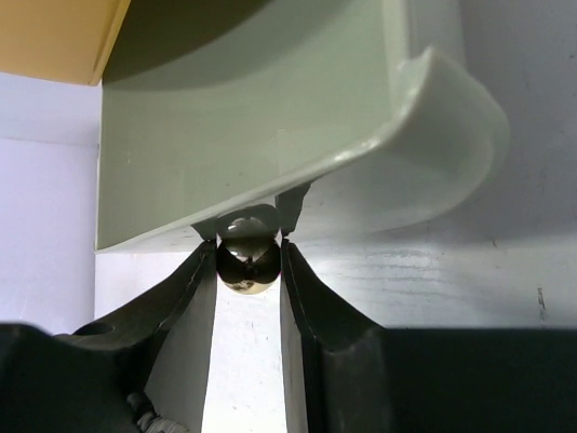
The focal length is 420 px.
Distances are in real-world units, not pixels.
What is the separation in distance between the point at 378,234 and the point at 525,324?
0.208 feet

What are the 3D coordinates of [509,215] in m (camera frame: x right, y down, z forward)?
(0.065, 0.000, 0.128)

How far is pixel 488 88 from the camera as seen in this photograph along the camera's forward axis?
135 millimetres

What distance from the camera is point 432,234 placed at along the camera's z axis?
151mm

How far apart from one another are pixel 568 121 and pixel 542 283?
44mm

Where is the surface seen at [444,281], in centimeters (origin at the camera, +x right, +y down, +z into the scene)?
(5.3, 2.2, 14.6)

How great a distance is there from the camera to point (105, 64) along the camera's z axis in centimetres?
20.0

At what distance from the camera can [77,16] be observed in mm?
159

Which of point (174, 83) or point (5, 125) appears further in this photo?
point (5, 125)

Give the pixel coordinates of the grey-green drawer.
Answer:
(247, 103)

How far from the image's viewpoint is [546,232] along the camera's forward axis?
119 millimetres

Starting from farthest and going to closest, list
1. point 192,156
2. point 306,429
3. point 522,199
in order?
point 192,156 > point 522,199 > point 306,429

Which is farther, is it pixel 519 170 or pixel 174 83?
pixel 174 83

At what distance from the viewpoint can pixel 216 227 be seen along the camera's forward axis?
0.128m

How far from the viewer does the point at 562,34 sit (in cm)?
11.7

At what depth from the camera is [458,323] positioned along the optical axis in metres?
0.141

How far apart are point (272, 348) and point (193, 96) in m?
0.146
